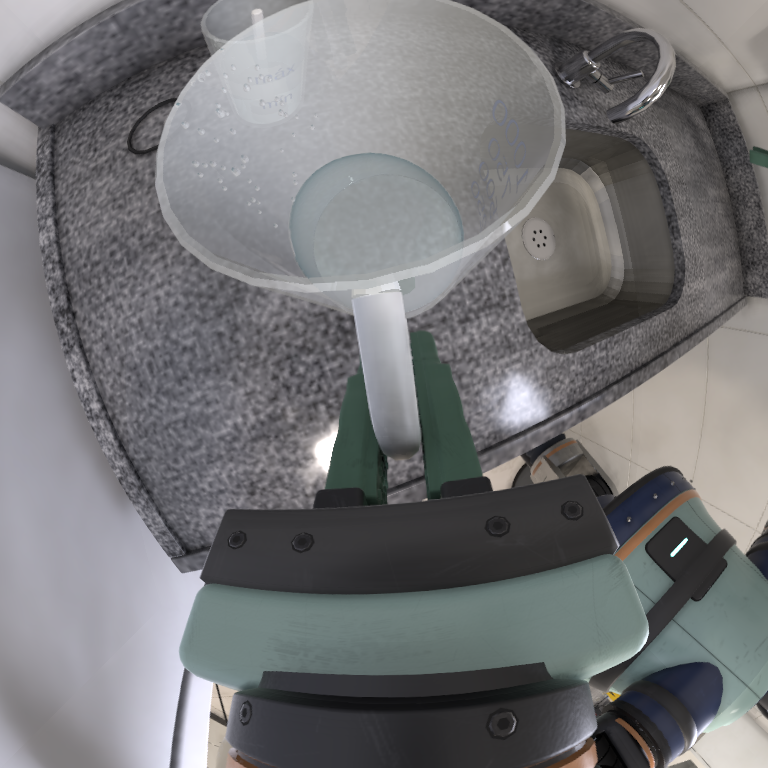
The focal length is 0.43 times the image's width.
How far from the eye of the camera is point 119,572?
8.87 inches

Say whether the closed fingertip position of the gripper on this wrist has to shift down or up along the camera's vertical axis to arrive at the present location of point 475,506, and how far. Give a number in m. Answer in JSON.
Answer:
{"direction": "down", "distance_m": 0.041}

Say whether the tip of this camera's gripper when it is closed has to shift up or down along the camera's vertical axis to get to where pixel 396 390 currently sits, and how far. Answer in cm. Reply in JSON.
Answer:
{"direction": "down", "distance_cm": 1.9}

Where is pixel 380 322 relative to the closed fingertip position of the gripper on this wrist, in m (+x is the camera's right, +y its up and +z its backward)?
(-0.008, -0.004, 0.095)

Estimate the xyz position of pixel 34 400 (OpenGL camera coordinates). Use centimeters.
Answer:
(-33.8, -1.6, -18.8)

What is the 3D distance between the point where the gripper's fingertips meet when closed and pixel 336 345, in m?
0.101

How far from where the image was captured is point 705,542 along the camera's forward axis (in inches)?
8.67

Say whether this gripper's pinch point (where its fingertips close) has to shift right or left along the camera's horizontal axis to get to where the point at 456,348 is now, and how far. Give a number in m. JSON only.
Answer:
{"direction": "right", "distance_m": 0.055}

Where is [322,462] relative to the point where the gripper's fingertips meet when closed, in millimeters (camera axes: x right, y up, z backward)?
(-61, -86, -108)

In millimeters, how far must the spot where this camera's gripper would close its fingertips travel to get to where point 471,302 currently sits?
138

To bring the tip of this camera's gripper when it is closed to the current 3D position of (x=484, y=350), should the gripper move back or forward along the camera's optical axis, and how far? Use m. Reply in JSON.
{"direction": "forward", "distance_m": 0.120}

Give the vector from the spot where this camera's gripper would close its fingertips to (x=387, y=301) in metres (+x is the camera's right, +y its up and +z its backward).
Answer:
(-0.007, 0.000, 0.095)

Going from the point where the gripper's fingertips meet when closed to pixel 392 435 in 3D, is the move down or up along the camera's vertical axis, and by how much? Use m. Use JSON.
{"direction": "down", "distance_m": 0.030}

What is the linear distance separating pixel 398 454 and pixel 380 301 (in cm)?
3.9

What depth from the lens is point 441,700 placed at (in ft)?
0.078

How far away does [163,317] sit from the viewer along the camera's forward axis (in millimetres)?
219

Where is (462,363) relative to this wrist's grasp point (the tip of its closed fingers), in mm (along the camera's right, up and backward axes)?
(62, 0, -117)

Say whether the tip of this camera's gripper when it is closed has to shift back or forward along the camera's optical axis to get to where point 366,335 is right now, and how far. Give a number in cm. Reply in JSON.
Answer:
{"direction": "back", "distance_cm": 9.3}
